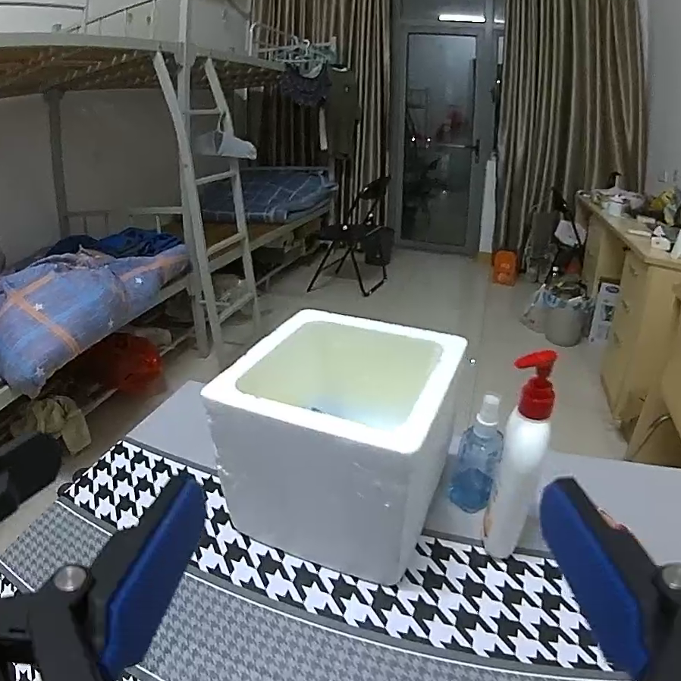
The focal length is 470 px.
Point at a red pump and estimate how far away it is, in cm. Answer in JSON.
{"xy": [523, 467], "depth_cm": 34.2}
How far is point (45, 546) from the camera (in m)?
0.36
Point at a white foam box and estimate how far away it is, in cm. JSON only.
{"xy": [326, 467], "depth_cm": 31.9}
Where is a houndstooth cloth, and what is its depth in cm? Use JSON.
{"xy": [371, 657], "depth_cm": 30.5}
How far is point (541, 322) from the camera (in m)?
2.56
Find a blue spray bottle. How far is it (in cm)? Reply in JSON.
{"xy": [478, 459], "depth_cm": 42.6}
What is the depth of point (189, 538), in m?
0.10
